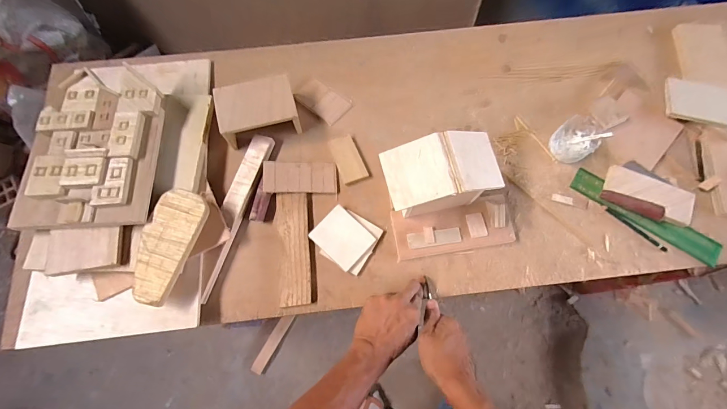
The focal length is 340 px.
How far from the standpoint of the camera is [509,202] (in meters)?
0.590

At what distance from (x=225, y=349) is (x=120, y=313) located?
0.817 metres

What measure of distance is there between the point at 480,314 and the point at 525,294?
19.6 cm

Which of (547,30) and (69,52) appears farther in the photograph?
(69,52)

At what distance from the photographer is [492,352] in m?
1.243

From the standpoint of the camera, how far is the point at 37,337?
48.7cm

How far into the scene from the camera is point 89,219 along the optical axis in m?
0.493

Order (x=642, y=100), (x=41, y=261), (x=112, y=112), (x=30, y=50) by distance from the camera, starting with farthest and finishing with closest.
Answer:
(x=30, y=50)
(x=642, y=100)
(x=112, y=112)
(x=41, y=261)

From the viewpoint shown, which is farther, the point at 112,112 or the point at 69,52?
the point at 69,52

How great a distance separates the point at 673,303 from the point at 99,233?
1.733m

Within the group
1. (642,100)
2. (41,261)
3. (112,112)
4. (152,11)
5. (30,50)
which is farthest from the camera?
(152,11)

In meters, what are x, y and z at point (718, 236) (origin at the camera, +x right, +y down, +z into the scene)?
(0.616, 0.055, 0.583)

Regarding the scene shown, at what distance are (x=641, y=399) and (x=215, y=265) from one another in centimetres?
144.3

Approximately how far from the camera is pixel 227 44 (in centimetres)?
118.8

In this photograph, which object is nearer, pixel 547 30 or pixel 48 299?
pixel 48 299

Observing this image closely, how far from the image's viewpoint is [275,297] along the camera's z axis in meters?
0.536

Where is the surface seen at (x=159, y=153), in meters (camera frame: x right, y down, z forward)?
(-0.330, -0.082, 0.544)

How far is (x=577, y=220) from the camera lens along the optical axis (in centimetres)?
57.9

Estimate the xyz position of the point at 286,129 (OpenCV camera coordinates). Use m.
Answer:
(-0.140, -0.138, 0.615)

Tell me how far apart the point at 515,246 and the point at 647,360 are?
3.503ft

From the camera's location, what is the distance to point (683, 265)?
556 mm

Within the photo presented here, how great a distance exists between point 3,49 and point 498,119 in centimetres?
120.2

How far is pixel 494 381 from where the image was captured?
119.4cm
